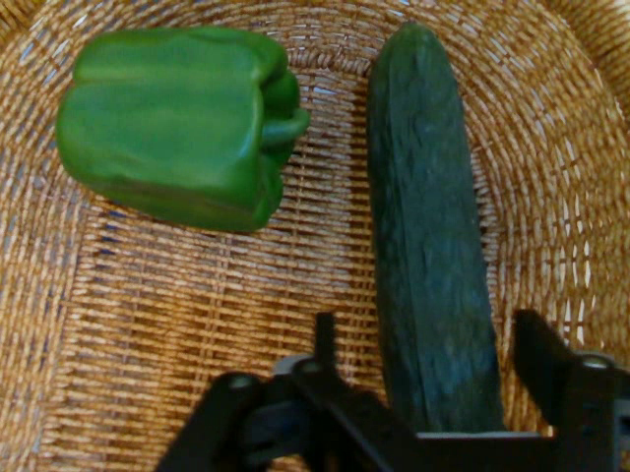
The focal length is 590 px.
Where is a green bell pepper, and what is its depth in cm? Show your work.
Pixel: (177, 122)
Endpoints: (73, 78), (289, 155)
Apparent size = sqrt((289 - 73)**2 + (155 - 78)**2) = 229 px
Real size ~ 8.3 cm
Distance from the camera = focal length * real size / apparent size = 590 * 8.3 / 229 = 21.4 cm
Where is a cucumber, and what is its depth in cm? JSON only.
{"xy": [429, 256], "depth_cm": 19.9}
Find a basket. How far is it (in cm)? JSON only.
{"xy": [196, 325], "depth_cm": 24.9}
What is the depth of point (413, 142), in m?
0.21
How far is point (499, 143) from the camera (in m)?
0.24
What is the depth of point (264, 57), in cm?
20.5
